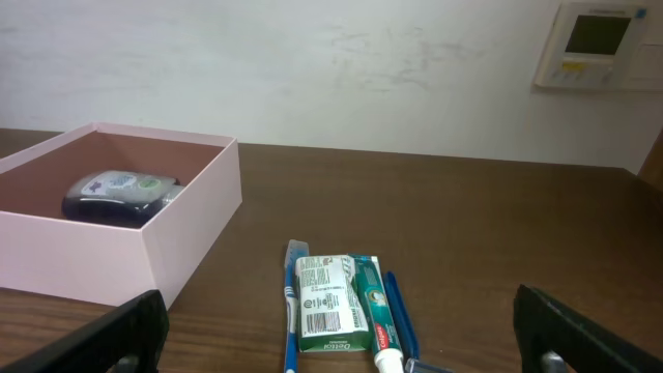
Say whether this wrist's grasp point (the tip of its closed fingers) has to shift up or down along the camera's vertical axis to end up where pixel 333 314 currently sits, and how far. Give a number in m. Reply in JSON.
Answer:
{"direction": "down", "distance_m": 0.065}

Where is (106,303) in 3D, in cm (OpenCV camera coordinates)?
(-19.1, 10.1, 28.5)

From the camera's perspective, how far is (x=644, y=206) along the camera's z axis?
0.509m

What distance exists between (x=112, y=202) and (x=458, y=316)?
1.210 feet

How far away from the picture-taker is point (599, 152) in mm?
625

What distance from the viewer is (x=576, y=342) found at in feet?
0.215

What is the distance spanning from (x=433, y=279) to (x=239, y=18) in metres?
0.469

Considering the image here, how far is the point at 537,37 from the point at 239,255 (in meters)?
0.553

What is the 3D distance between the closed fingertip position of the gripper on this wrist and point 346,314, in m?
0.179

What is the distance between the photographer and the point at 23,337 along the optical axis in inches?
10.27

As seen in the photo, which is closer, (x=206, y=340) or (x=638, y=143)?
(x=206, y=340)

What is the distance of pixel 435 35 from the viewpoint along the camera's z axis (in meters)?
0.529

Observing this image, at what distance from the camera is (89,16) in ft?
1.715

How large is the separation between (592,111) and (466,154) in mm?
221

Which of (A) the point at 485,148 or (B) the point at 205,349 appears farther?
(A) the point at 485,148

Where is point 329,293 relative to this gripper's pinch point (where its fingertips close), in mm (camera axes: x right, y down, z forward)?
(1, 54, 182)

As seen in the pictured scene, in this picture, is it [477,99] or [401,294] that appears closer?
[401,294]

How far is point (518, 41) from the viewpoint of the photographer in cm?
53.2

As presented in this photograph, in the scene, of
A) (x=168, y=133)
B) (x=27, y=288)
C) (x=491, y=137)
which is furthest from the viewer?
(x=491, y=137)

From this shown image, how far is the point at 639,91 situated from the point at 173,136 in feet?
2.444

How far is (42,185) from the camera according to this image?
0.356 metres

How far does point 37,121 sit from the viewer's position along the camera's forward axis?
2.006ft

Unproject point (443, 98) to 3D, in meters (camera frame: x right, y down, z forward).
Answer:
(0.199, -0.149, 0.580)

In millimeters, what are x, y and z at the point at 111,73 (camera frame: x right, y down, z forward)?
(-369, -191, 566)

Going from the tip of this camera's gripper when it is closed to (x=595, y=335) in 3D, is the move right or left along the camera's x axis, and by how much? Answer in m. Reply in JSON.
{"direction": "right", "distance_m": 0.051}

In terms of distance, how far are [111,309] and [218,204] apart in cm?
13.5

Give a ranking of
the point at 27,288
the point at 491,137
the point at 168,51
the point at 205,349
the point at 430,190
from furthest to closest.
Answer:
the point at 491,137, the point at 168,51, the point at 430,190, the point at 27,288, the point at 205,349
